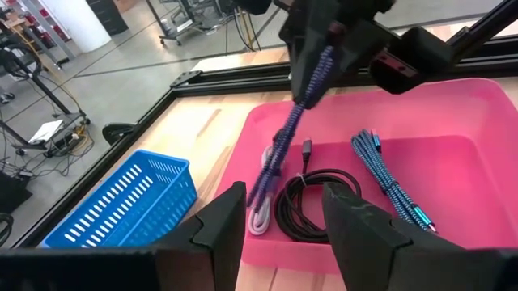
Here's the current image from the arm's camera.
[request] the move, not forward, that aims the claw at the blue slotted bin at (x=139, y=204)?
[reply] left by 0.181 m and down by 0.144 m
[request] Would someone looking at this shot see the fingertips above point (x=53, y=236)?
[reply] yes
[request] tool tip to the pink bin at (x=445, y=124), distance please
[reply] 0.265 m
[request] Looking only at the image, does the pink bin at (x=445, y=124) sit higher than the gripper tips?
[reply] yes
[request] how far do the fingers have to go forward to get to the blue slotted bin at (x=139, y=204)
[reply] 0.219 m
